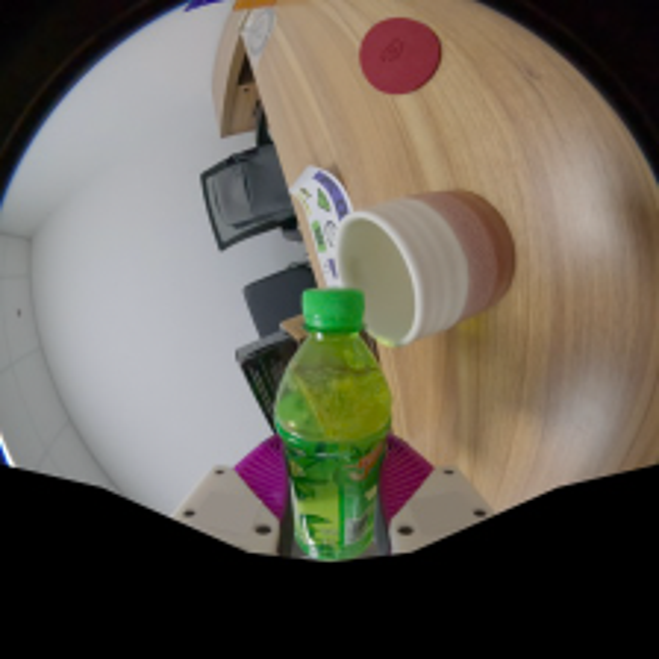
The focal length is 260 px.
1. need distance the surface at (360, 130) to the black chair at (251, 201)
32.7 inches
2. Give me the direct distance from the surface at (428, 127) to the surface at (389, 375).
11.0 inches
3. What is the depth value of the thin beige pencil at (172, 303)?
I don't see any thin beige pencil in this image.
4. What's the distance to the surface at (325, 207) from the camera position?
12.0 inches
